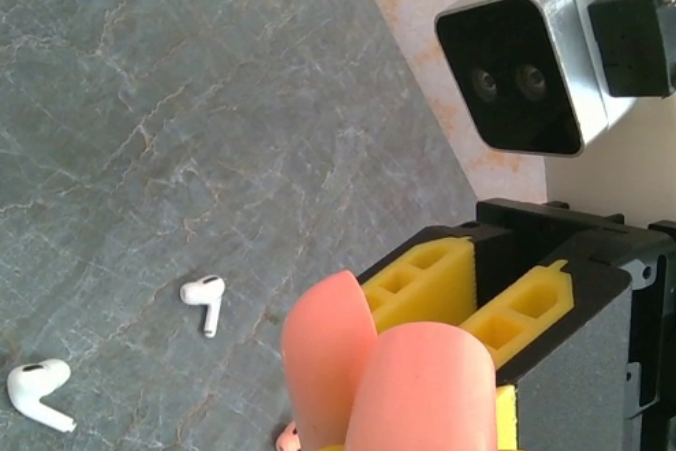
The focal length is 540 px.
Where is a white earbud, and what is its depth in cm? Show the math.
Pixel: (198, 293)
Opposite edges: (181, 300), (220, 308)
Size in pixels = √((220 − 181)² + (308 − 300)²) = 40 px
Real size ≈ 2.1 cm
Depth = focal length × real size ÷ size in pixels = 540 × 2.1 ÷ 40 = 28.4 cm
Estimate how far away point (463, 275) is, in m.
0.15
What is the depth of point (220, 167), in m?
0.34
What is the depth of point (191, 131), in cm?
32.6
